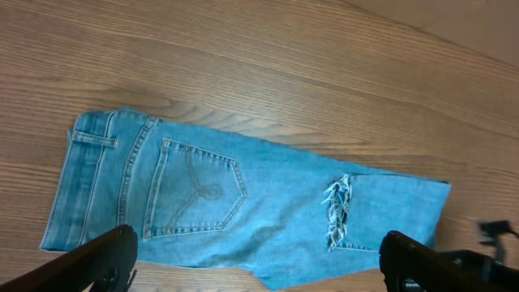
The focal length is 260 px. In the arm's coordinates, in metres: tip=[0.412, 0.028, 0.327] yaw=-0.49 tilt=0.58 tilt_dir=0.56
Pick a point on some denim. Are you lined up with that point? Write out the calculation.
Denim: at (231, 199)
Going straight down, the gripper lands at: (193, 174)
Error right in the image ≈ 0.061 m
Error up in the image ≈ -0.041 m
Image right, in the arm's axes = (cos(yaw), sin(yaw)) = (cos(-0.49), sin(-0.49)) = (0.882, -0.471)
Image up, in the arm's axes = (-sin(yaw), cos(yaw)) = (0.471, 0.882)
Move = error right · image right + error up · image up = 0.061 · (0.882, -0.471) + (-0.041) · (0.471, 0.882) = (0.034, -0.065) m
Target = tip + move = (0.412, 0.028) + (0.034, -0.065) = (0.446, -0.037) m
Length of the move = √(0.034² + (-0.065)²) = 0.073 m
Lined up (within 0.02 m)? 0.073 ≥ 0.02, so no
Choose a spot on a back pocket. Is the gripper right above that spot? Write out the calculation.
Back pocket: at (197, 195)
Going straight down, the gripper lands at: (193, 174)
Error right in the image ≈ 0.007 m
Error up in the image ≈ -0.032 m
Image right, in the arm's axes = (cos(yaw), sin(yaw)) = (cos(-0.49), sin(-0.49)) = (0.882, -0.471)
Image up, in the arm's axes = (-sin(yaw), cos(yaw)) = (0.471, 0.882)
Move = error right · image right + error up · image up = 0.007 · (0.882, -0.471) + (-0.032) · (0.471, 0.882) = (-0.009, -0.032) m
Target = tip + move = (0.412, 0.028) + (-0.009, -0.032) = (0.403, -0.004) m
Length of the move = √((-0.009)² + (-0.032)²) = 0.033 m
Lined up (within 0.02 m)? 0.033 ≥ 0.02, so no
